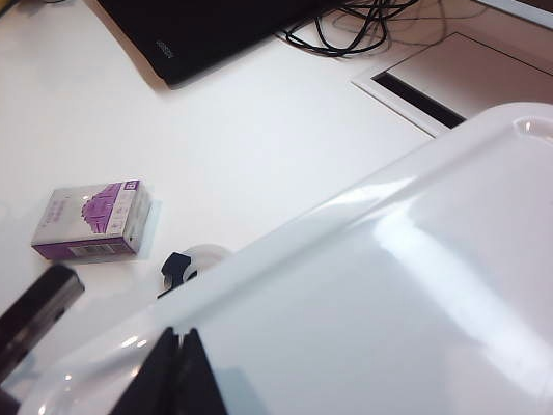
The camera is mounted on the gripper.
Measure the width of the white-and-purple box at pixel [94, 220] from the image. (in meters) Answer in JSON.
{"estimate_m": 0.056}
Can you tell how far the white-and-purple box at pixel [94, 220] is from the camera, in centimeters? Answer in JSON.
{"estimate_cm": 34.7}
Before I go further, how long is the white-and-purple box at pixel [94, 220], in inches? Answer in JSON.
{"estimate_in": 3.2}
